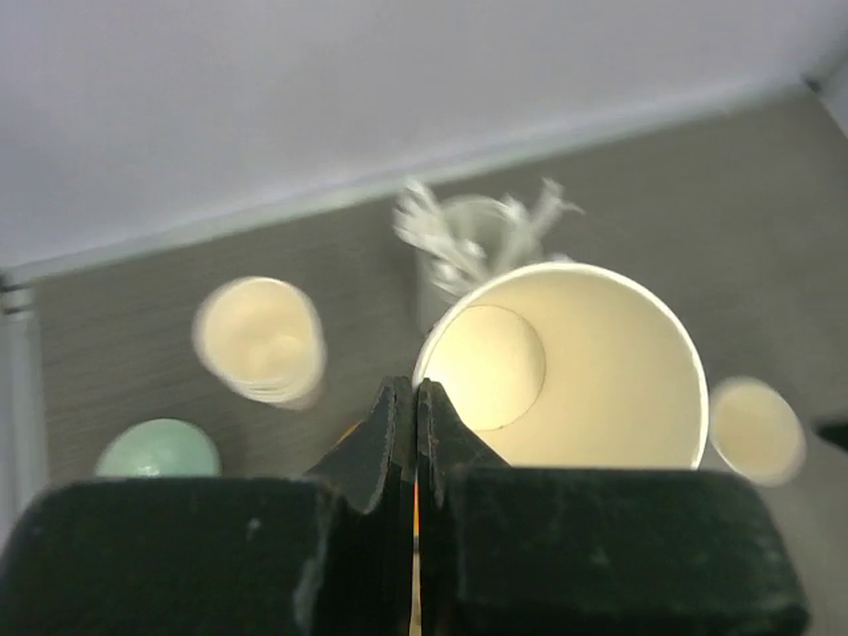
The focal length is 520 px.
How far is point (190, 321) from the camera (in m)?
0.59
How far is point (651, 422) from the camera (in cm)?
16.5
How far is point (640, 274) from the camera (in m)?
0.65
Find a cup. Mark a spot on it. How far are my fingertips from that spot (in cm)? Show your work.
Where the fingertips would meet: at (413, 384), depth ≈ 14.9 cm
Cup: at (257, 337), depth ≈ 40.8 cm
Ahead = object depth - fingertip depth = 40.8 - 14.9 = 25.9 cm
Right of the fingertips ≈ -12.8 cm
Down from the fingertips ≈ -0.5 cm
Straight-line distance = √(ahead² + right² + down²) = √(25.9² + (-12.8)² + (-0.5)²) = 28.9 cm
